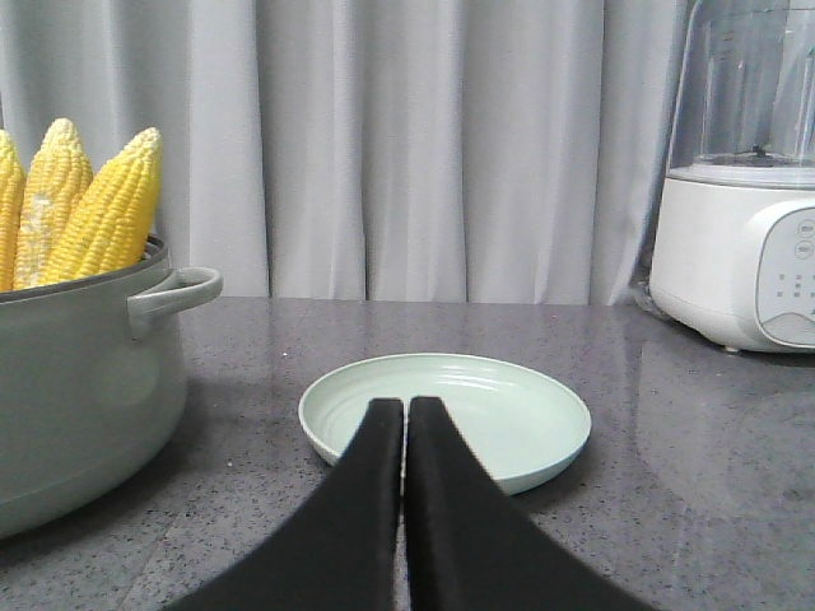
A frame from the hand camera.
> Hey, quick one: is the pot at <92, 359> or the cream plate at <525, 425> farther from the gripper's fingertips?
the cream plate
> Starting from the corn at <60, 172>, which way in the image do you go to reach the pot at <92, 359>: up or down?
down
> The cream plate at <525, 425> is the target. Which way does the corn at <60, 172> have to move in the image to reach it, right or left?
right
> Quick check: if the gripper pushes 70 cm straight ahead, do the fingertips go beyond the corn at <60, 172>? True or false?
true
